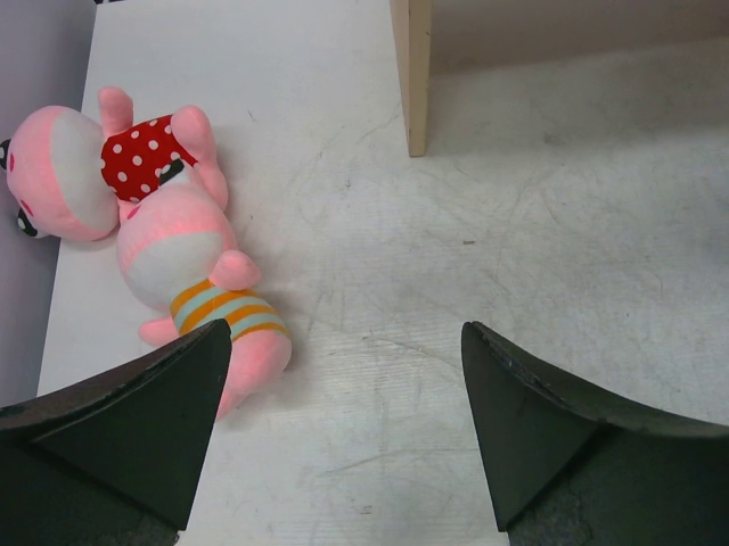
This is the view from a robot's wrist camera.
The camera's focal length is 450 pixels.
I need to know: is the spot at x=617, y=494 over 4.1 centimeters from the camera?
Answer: yes
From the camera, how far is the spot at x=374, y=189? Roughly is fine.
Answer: 42 centimeters
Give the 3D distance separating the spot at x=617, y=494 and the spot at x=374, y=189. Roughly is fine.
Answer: 38 centimeters
